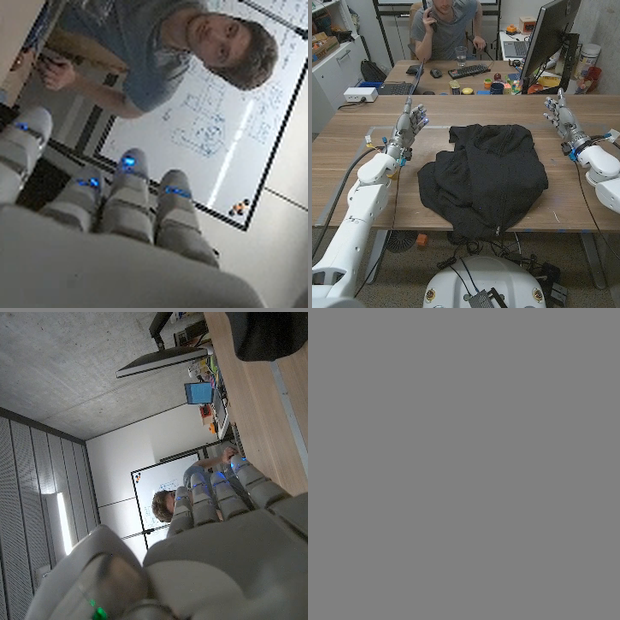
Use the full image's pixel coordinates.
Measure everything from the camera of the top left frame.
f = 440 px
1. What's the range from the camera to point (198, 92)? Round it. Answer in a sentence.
It's 201 centimetres away.
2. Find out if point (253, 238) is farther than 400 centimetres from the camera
No.
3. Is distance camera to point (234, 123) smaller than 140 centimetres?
No.
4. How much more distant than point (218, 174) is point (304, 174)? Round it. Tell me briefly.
Around 31 centimetres, I think.
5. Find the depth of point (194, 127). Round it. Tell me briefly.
Roughly 200 centimetres.
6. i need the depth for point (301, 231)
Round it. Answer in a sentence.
Its depth is about 229 centimetres.
